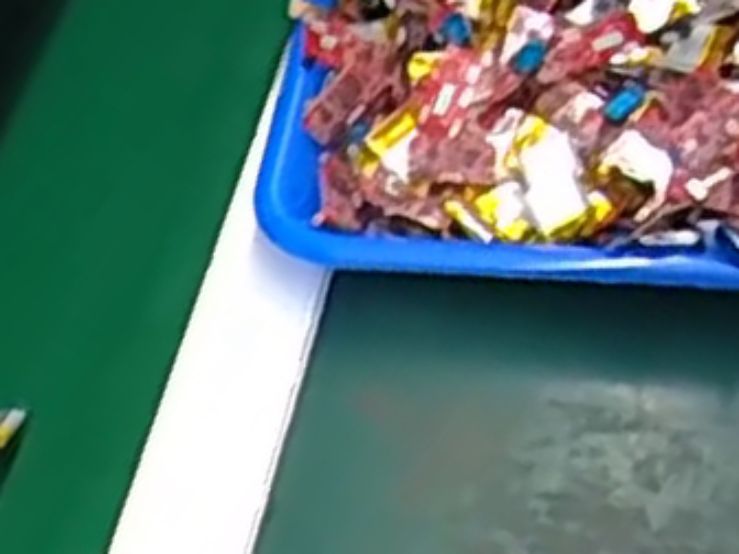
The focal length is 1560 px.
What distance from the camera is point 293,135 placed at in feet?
1.743

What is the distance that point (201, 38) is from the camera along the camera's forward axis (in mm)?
691

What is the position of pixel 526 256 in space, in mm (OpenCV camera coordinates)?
(49, -6, 487)

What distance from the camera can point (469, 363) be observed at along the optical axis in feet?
1.617

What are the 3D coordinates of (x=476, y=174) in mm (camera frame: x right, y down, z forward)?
(35, -33, 508)

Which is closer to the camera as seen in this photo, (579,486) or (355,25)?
(579,486)

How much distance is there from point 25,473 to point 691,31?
265mm

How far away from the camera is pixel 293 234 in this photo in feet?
1.637

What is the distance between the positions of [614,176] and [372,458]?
0.118m

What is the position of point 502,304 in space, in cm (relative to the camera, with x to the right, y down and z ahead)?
(4.2, 0.9, 49.1)

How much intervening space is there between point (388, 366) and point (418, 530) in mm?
56

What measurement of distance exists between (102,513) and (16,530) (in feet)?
0.085

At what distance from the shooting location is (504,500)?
0.470 metres

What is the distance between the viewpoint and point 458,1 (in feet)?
1.847

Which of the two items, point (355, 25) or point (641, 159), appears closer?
point (641, 159)

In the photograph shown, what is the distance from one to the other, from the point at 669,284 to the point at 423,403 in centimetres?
8.5

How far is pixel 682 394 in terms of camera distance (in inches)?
18.93

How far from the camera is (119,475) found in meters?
0.477

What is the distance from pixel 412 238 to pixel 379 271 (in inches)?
0.59

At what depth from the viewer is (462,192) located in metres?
0.507
